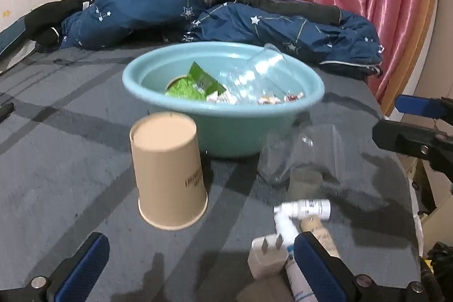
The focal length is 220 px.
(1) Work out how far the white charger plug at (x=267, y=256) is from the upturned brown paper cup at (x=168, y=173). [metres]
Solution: 0.102
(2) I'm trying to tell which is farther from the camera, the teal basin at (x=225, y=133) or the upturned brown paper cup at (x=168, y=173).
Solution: teal basin
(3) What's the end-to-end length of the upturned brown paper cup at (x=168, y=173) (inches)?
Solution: 4.2
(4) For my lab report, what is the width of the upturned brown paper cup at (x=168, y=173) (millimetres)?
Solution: 56
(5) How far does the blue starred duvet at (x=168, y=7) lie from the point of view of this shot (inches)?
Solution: 21.6
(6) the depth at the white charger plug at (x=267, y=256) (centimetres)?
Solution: 16.1
